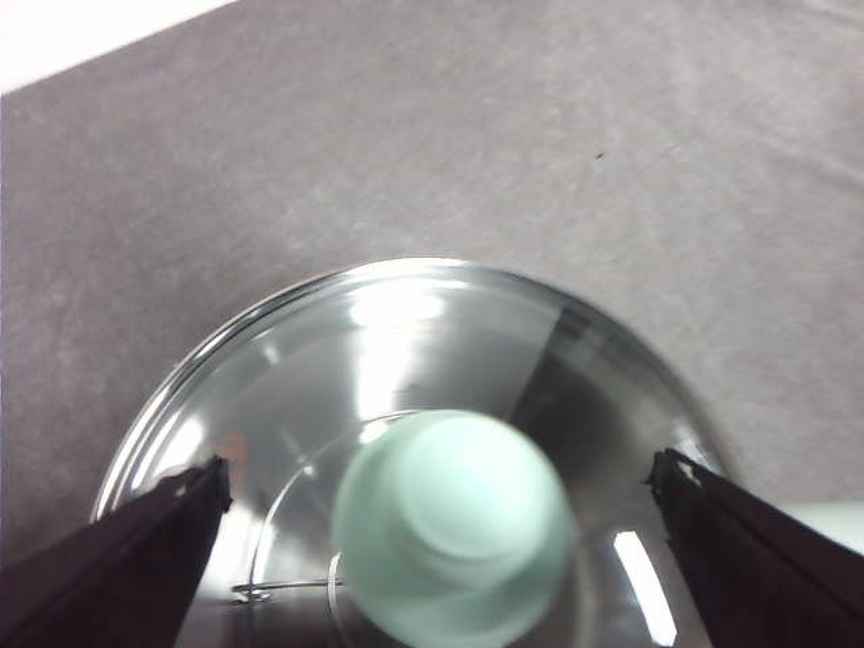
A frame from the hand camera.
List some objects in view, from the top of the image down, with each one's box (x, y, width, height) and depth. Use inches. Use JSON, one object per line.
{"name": "metal pot lid", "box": [93, 259, 631, 389], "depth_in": 6.7}
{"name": "light green plastic object", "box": [333, 410, 241, 238], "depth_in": 4.2}

